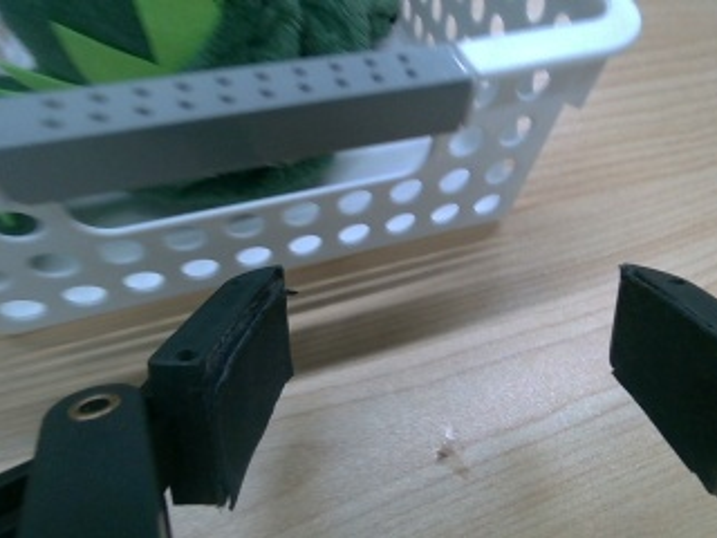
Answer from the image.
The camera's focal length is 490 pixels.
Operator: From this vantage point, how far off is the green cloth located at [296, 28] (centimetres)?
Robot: 12.8
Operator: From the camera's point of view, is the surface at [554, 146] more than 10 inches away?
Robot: No.
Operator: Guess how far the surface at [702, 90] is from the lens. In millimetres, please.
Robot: 208
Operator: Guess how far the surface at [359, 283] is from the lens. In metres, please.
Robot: 0.150
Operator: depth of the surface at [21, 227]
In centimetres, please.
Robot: 10.6
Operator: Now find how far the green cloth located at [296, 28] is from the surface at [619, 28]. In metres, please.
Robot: 0.078
